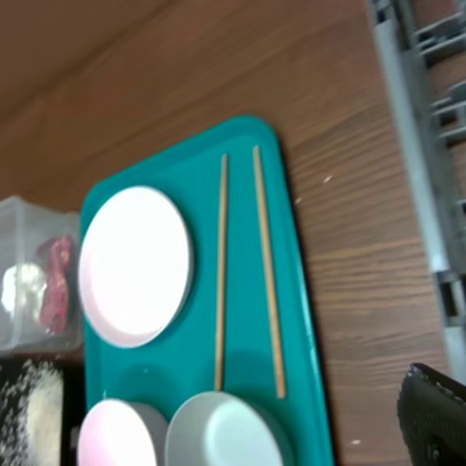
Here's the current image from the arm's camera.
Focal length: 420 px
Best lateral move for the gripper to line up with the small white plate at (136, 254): left.
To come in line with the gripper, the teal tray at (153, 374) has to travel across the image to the right.
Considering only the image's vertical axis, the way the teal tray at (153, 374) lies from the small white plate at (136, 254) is down.
